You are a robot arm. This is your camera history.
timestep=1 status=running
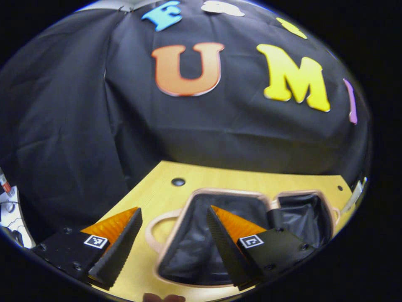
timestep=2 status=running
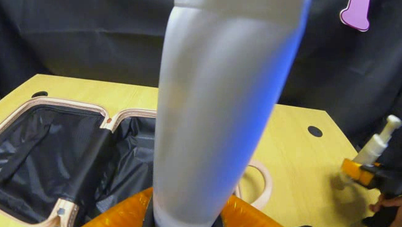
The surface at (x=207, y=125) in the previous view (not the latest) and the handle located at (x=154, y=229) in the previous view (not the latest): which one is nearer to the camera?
the handle located at (x=154, y=229) in the previous view (not the latest)
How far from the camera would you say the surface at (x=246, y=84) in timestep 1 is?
roughly 40.4 centimeters
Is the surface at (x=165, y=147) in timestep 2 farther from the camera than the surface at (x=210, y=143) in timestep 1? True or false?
false
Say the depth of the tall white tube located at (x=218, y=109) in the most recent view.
roughly 5.7 centimeters
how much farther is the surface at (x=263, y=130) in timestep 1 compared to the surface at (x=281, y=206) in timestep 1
roughly 14.4 centimeters
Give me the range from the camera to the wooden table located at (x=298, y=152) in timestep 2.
roughly 43.0 centimeters
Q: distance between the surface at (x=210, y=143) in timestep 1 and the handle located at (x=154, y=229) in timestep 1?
roughly 38.6 centimeters
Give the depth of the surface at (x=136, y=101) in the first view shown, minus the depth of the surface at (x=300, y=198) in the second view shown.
15.5 centimeters
